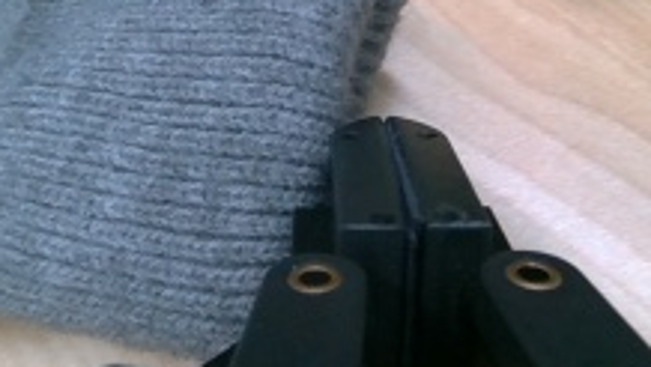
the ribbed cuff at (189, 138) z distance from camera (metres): 0.112
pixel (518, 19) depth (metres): 0.146
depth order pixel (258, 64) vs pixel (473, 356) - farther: pixel (258, 64)
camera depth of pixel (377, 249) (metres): 0.076
